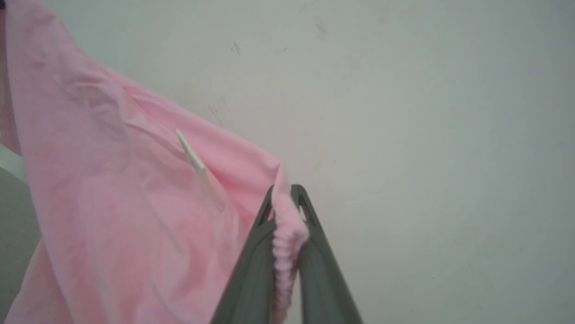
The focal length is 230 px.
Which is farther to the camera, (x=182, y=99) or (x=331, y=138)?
(x=182, y=99)

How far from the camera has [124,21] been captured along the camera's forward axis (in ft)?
1.111

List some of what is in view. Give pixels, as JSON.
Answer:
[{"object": "garment", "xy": [121, 209]}, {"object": "small white label", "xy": [192, 155]}]

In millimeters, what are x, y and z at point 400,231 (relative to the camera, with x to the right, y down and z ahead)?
(131, 80, 263)

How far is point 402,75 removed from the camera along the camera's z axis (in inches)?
9.32

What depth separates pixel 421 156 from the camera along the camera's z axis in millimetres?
244

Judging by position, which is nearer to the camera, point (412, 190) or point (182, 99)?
point (412, 190)

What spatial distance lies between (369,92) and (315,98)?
0.199 ft

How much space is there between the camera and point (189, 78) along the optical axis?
334 millimetres

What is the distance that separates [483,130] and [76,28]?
1.973 feet

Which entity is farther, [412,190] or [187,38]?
[187,38]

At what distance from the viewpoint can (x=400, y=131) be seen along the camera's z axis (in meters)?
0.246

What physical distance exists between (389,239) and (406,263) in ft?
0.116

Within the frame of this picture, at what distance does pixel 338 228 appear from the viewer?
0.927 feet

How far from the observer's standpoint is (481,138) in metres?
0.226

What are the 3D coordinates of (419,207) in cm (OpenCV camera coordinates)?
(14.8, 5.1, 25.4)

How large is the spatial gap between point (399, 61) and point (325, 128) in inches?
4.05

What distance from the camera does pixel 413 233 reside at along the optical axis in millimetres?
260
